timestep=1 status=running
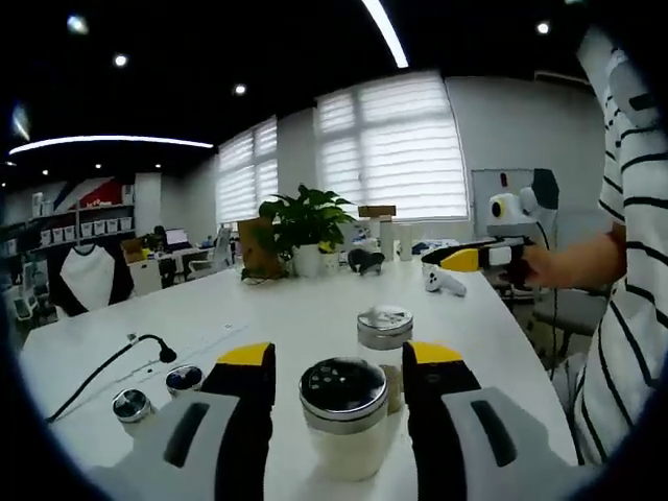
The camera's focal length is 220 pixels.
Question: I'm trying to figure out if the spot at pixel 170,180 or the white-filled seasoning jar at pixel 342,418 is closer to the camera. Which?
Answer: the white-filled seasoning jar at pixel 342,418

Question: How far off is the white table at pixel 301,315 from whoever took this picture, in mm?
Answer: around 501 mm

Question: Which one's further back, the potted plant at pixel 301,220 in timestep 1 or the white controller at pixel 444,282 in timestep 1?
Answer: the potted plant

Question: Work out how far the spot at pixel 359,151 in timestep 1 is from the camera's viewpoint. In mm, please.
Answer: around 2363 mm

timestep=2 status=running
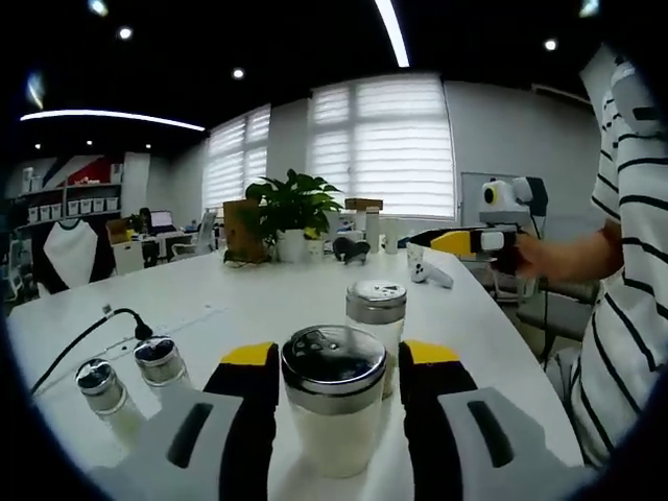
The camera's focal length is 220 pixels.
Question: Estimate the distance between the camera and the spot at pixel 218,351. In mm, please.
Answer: around 256 mm

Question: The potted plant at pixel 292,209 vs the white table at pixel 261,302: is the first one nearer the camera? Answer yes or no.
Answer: no

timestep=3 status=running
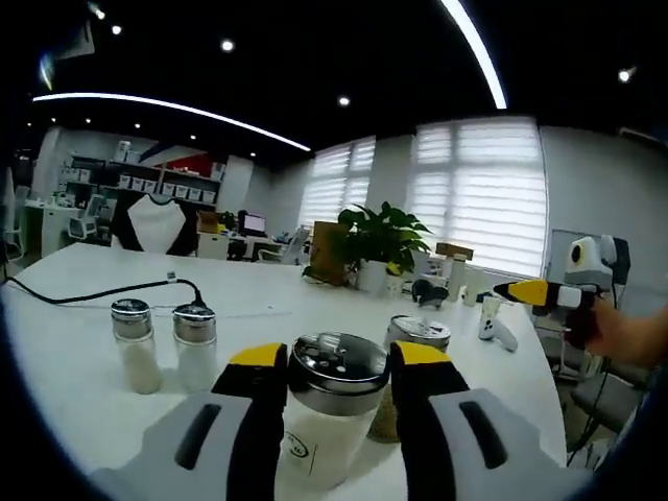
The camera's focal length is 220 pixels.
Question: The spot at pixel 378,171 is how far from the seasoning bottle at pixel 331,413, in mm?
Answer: around 3141 mm

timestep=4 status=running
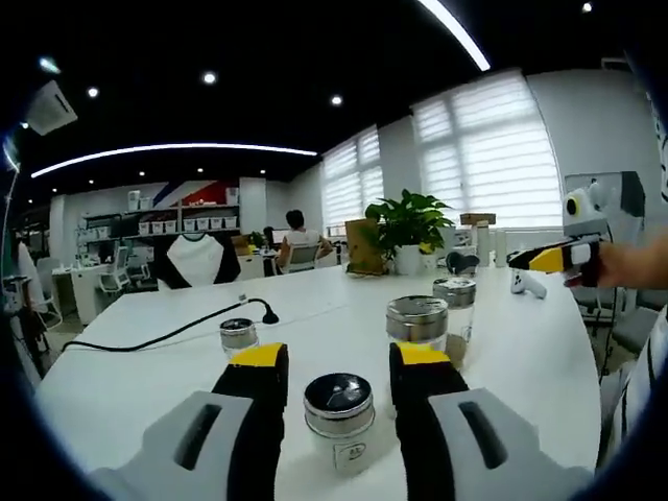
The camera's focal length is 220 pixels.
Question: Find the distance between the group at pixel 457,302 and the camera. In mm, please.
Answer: around 210 mm

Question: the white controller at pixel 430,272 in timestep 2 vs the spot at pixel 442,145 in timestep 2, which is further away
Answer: the spot at pixel 442,145 in timestep 2

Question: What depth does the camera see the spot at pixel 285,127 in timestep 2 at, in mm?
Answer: around 2582 mm

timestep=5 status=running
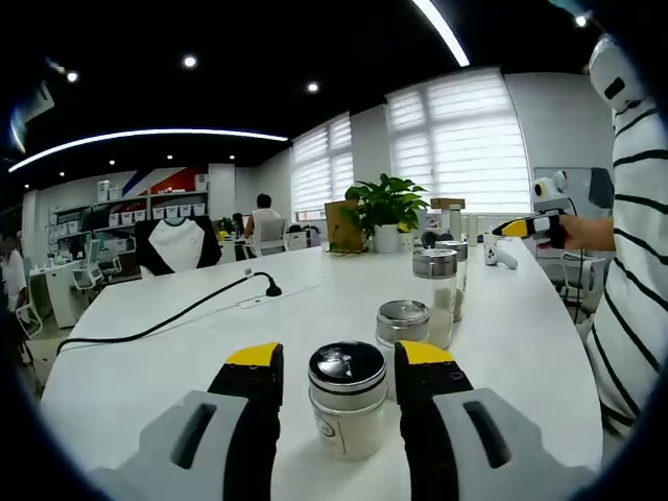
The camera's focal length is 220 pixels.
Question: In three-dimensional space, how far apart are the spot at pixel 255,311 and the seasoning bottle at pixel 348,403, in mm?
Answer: around 350 mm

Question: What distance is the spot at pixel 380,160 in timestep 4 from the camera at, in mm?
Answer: around 3030 mm

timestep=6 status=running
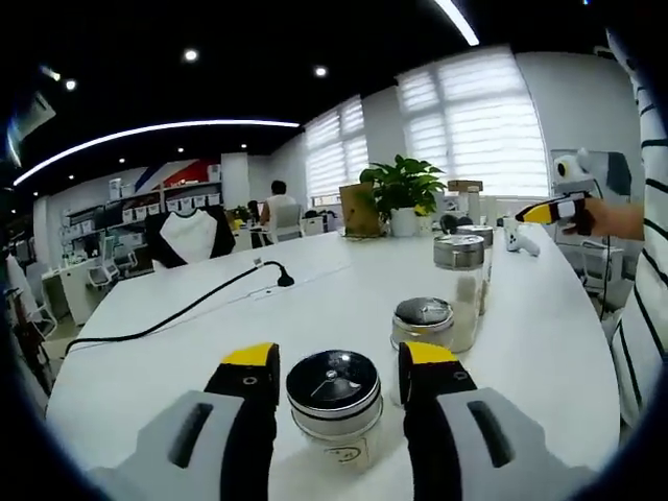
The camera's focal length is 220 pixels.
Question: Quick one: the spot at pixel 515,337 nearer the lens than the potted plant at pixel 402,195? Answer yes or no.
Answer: yes

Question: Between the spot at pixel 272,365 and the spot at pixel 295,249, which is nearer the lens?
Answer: the spot at pixel 272,365

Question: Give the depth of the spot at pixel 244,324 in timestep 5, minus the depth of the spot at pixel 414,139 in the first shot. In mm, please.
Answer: -1745 mm

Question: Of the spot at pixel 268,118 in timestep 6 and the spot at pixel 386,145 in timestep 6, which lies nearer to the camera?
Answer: the spot at pixel 386,145 in timestep 6

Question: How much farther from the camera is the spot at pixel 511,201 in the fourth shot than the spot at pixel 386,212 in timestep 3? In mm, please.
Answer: 829 mm

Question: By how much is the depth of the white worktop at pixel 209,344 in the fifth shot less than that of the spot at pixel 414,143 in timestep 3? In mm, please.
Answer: 2322 mm

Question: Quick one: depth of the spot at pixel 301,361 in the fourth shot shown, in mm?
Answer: around 296 mm

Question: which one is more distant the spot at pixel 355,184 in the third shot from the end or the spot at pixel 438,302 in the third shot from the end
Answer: the spot at pixel 355,184 in the third shot from the end

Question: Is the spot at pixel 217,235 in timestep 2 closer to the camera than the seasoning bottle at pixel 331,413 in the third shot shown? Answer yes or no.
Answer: no

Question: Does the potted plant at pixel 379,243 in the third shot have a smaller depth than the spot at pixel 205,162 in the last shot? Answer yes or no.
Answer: yes

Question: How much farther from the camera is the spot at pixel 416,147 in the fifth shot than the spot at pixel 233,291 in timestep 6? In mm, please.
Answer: 1946 mm

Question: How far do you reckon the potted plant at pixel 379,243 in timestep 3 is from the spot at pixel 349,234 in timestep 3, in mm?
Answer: around 122 mm

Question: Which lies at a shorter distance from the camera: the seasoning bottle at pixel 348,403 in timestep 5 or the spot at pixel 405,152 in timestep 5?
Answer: the seasoning bottle at pixel 348,403 in timestep 5

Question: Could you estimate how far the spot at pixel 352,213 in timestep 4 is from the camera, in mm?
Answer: around 3740 mm

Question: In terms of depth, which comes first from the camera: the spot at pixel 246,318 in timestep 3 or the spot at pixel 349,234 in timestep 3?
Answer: the spot at pixel 246,318 in timestep 3

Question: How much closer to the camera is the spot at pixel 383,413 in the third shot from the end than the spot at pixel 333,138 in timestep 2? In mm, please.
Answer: 2221 mm

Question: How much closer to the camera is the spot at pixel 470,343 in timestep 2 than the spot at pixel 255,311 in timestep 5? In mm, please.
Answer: 119 mm

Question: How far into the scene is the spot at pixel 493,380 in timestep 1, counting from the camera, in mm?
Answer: around 200 mm

